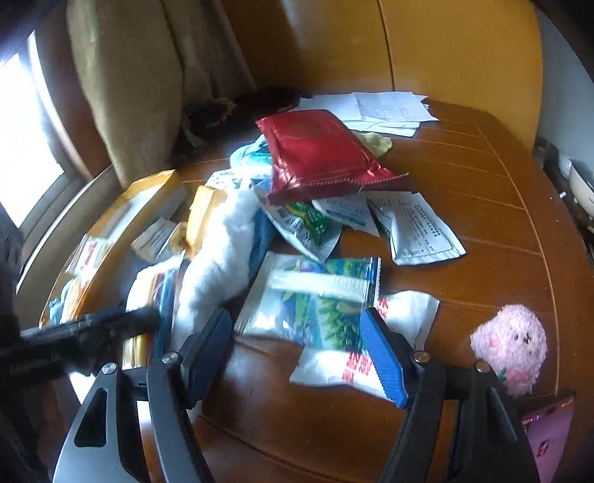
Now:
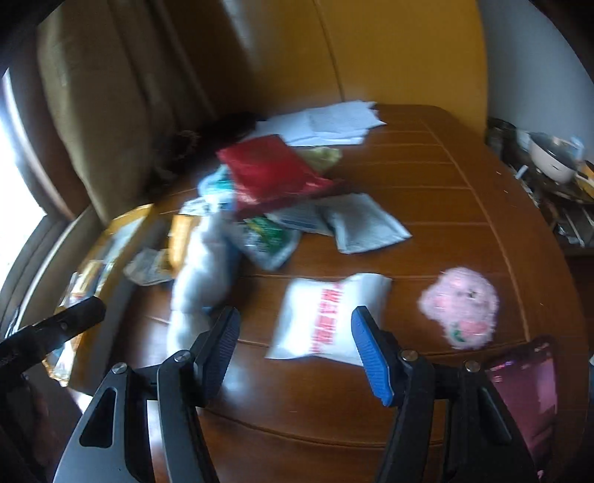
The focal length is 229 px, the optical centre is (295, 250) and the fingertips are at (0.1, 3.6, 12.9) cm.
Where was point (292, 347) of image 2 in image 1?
[322, 371]
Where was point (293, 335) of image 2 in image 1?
[324, 357]
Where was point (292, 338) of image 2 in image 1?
[323, 360]
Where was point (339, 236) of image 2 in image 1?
[390, 240]
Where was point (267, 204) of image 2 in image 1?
[312, 186]
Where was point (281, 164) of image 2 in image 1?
[332, 142]
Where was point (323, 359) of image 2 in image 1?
[355, 389]
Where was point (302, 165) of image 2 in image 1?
[357, 147]
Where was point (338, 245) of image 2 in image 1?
[389, 251]
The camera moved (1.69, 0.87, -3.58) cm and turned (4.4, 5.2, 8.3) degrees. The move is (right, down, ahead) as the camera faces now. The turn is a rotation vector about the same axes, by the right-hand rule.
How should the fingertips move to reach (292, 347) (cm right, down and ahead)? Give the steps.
Match in image 1: (322, 371)
Lens distortion: too large to triangulate
Depth by eye ≈ 15.1 cm
Right of the camera ≈ -0.2 cm
Down from the camera ≈ 6.8 cm
Offset = (right, down, depth) - fingertips = (-0.2, 6.8, 15.1) - (0.1, 3.6, 12.9) = (-0.3, 3.2, 2.2) cm
Between the fingers? no
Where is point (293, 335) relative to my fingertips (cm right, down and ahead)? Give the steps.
Match in image 1: (324, 357)
Lens distortion: small
Without the rotation = (324, 357) rotated by (-4.4, -5.2, -8.3) degrees = (321, 374)
Parallax in y = 374 - 335 = 39 px
Pixels from centre = 374 - 250 = 124 px
Depth = (focal length × move down - pixels from centre × move ahead) / parallax = (229 × 0.87 - 124 × (-3.58)) / 39 = (199.23 - (-443.92)) / 39 = 643.15 / 39 = 16.5 cm
Right of the camera ≈ -0.2 cm
Down from the camera ≈ 6.4 cm
Offset = (right, down, depth) - fingertips = (-0.2, 6.4, 16.5) - (0.1, 3.6, 12.9) = (-0.3, 2.8, 3.6) cm
Between the fingers? no
